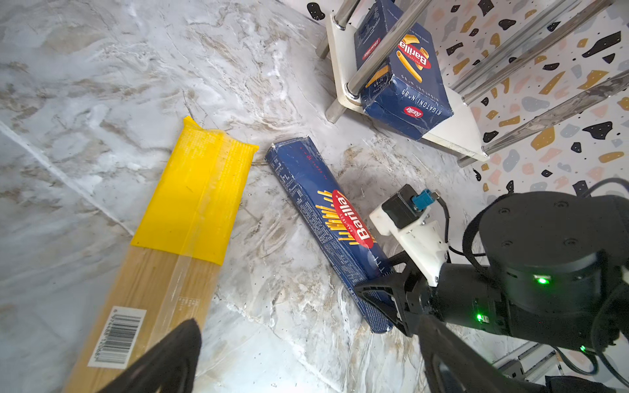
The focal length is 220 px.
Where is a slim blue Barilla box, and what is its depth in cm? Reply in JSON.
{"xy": [316, 190], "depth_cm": 28.6}
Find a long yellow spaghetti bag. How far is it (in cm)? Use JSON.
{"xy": [197, 194], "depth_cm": 22.9}
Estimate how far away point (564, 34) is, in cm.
49.3
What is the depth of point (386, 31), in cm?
34.3
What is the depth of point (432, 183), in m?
0.517
